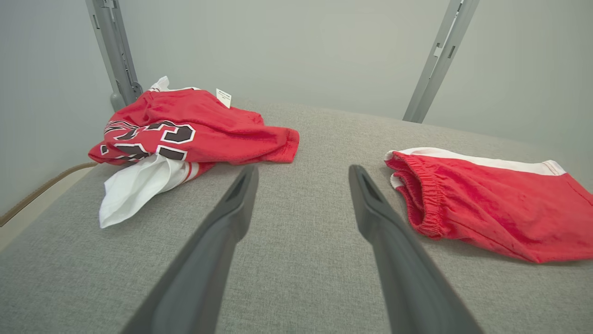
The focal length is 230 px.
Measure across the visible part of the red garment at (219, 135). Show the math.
Actual span ≈ 25.1 cm
Endpoints: (109, 120), (297, 146)
Span in the image = sqrt((297 - 109)^2 + (146 - 120)^2) = 190 px
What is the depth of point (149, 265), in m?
0.193
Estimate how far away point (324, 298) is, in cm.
18.7
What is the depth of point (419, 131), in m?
0.452
